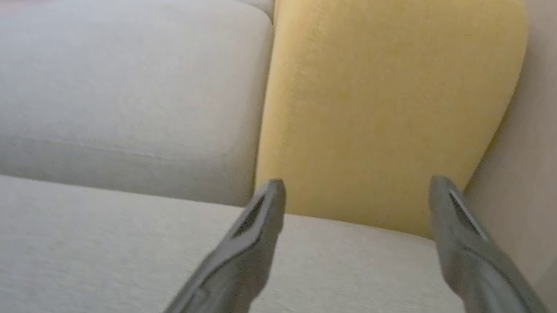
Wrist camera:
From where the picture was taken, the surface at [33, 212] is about 36 centimeters away.
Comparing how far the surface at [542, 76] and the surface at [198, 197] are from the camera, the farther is the surface at [198, 197].
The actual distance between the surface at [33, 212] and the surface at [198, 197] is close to 22 centimeters.
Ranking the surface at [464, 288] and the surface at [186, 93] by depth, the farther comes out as the surface at [186, 93].
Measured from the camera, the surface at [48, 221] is 35 centimeters away.
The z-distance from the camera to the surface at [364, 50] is 39 centimeters.
